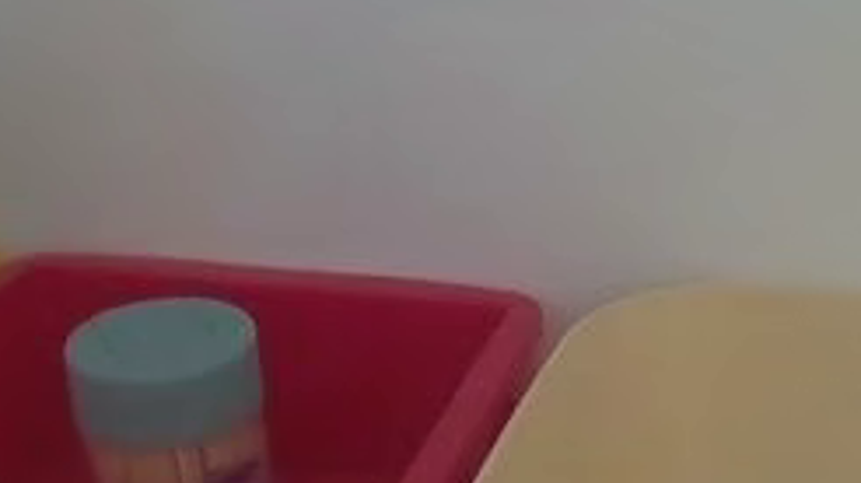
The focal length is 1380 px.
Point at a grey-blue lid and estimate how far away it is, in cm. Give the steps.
Position in the image: (162, 372)
Edges: (68, 372), (260, 372)
Apparent span = 260 − 68 = 192 px
Physical span ≈ 4.6 cm
Distance = focal length × physical span / apparent span = 1380 × 4.6 / 192 = 33.1 cm
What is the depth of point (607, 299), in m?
0.42
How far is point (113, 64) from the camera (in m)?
0.42
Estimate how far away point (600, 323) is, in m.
0.38
